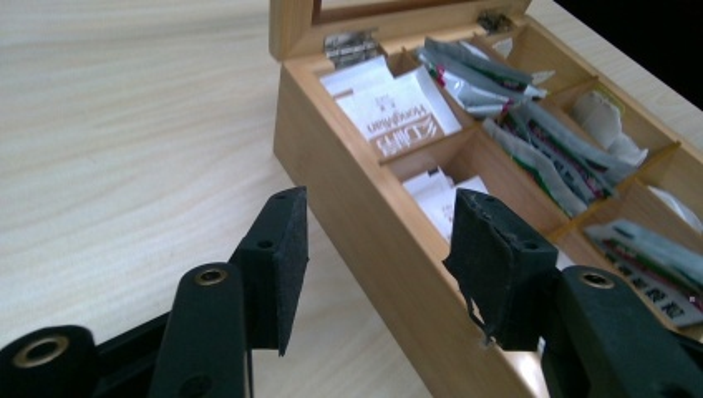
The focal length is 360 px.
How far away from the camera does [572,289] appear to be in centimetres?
6.5

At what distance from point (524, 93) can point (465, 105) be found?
4.1 centimetres

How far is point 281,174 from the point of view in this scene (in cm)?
24.2

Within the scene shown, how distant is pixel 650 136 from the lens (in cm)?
24.6

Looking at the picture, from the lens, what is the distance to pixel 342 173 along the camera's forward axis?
0.181 metres

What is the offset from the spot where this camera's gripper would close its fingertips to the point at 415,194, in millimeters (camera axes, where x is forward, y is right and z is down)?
(81, 24, -8)

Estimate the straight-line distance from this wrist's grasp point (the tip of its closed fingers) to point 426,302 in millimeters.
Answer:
67

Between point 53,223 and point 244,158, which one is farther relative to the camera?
point 244,158

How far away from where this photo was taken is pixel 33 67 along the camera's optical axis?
9.66 inches

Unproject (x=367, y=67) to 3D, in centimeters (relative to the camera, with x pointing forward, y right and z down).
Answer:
(21.1, 1.0, -7.7)

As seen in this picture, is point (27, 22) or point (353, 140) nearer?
point (353, 140)

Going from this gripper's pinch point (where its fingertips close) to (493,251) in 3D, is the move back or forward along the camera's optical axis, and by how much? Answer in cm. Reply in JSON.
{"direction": "back", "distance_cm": 3.1}

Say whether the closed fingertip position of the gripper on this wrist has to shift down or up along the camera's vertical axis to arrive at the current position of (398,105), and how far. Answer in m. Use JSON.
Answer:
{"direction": "up", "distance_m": 0.060}

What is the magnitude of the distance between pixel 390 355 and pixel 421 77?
6.28 inches

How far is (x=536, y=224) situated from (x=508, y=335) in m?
0.129

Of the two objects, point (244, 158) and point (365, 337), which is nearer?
point (365, 337)

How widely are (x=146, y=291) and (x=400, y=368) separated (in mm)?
138

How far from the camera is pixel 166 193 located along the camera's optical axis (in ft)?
0.707

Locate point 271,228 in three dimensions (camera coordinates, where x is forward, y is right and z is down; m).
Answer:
(0.083, -0.018, 0.007)

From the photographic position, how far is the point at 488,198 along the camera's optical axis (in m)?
0.096

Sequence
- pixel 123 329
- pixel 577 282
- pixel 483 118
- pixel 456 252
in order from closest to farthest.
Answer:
pixel 577 282, pixel 456 252, pixel 123 329, pixel 483 118

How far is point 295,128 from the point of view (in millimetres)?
208

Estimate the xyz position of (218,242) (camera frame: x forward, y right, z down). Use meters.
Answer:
(0.206, -0.076, 0.026)

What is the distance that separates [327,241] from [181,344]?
6.67 inches

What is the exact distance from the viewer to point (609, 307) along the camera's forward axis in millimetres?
60

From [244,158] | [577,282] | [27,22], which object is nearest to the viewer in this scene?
[577,282]

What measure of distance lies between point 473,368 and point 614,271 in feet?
0.270
